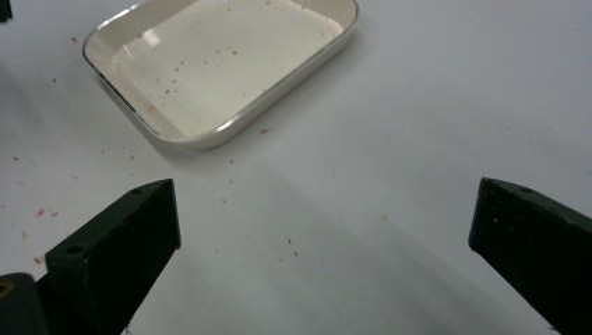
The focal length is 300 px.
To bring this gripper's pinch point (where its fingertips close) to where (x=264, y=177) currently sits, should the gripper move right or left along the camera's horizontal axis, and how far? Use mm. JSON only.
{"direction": "left", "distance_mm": 25}

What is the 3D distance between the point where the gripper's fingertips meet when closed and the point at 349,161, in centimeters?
4.7

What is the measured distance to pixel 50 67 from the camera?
232 mm

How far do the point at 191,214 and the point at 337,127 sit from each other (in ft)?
0.290

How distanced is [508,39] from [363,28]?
89 millimetres

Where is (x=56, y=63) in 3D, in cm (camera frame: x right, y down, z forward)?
(-18.5, -8.1, 23.4)

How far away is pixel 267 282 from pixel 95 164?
0.409 ft

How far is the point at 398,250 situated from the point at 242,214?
73 millimetres

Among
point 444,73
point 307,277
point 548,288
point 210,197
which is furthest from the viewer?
point 444,73

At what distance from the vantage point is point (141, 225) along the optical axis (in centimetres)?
7.4

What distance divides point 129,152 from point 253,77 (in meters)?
0.087

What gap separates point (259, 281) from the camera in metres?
0.129

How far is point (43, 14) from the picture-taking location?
0.277 meters

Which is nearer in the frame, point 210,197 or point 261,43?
point 210,197

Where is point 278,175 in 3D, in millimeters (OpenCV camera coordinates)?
(-9, 4, 156)

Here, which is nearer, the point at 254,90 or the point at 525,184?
the point at 525,184

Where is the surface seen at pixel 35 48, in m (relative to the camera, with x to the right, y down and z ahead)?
(-0.214, -0.098, 0.249)

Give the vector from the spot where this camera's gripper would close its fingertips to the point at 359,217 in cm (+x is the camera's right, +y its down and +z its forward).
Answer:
(2.0, 1.6, 2.6)

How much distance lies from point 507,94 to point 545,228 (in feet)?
0.416

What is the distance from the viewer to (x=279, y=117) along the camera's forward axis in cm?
17.6

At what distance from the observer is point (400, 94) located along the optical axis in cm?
17.3

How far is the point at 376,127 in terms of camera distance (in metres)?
0.163

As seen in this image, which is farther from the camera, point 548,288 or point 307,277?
point 307,277

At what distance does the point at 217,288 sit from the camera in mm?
130

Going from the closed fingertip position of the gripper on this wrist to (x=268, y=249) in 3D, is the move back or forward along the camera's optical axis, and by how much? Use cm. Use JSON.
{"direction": "forward", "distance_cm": 2.4}

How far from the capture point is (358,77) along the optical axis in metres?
0.184

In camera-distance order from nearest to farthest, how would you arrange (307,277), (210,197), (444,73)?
(307,277), (210,197), (444,73)
